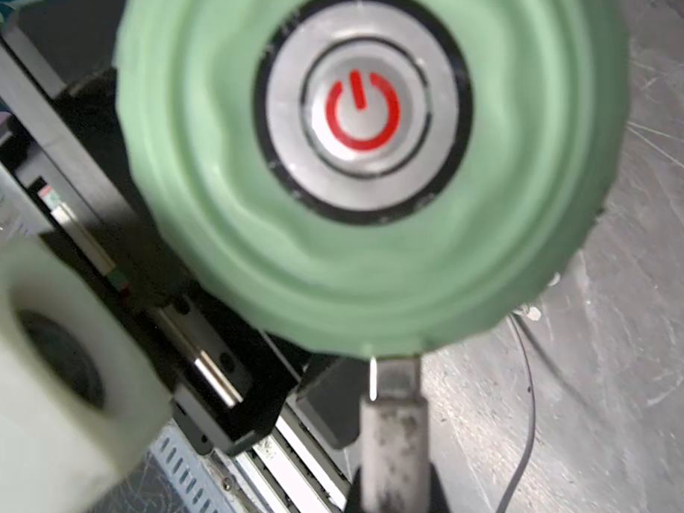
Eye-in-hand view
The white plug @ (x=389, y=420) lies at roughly 0.08 meters from the camera.
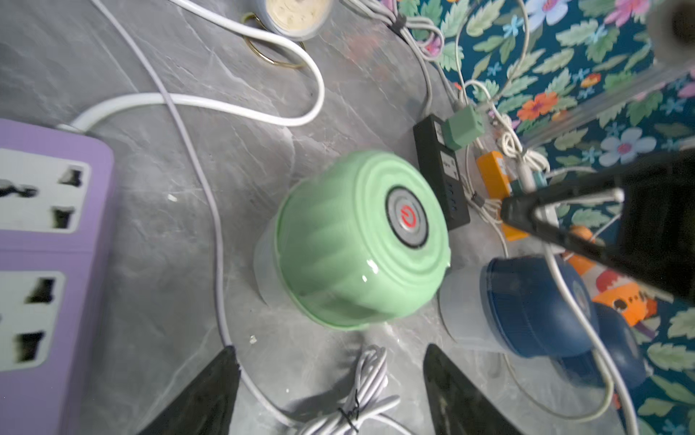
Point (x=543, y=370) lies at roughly 0.37 meters from the camera.
